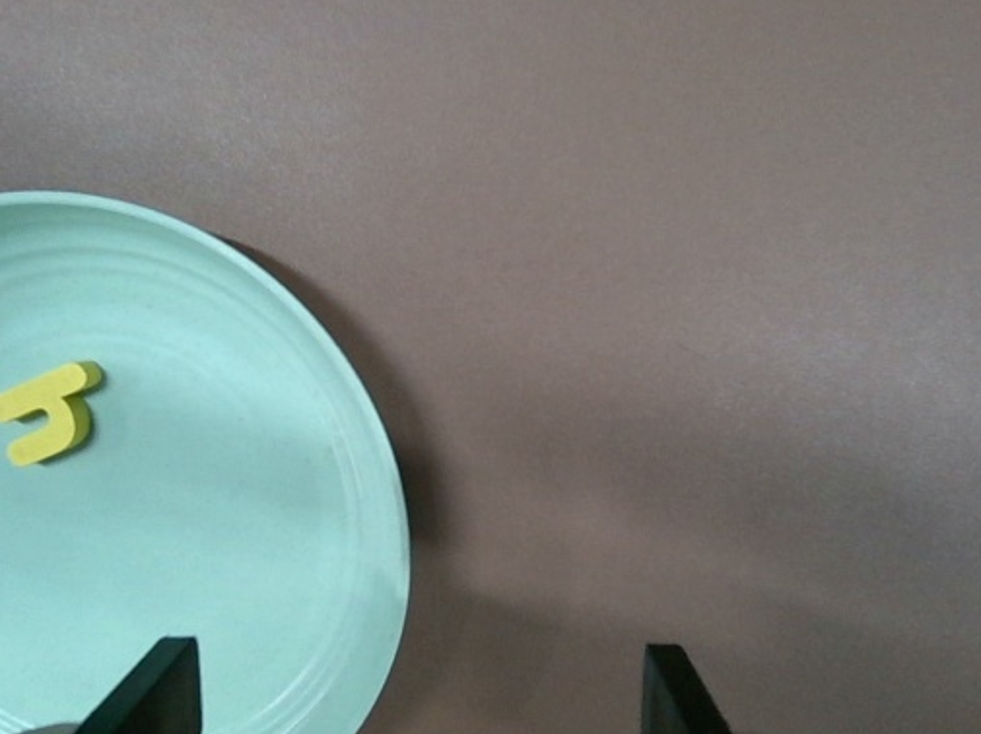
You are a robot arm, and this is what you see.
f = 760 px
The fingertips would draw even with the pale mint-green ridged plastic plate at (309, 501) after a forward move of 7 cm.
Looking through the wrist camera, the vertical separation between the gripper's forward line and the pale mint-green ridged plastic plate at (309, 501) is 2 cm up.
The left/right gap between the gripper fingers and the pale mint-green ridged plastic plate at (309, 501) measures 4 cm to the left.
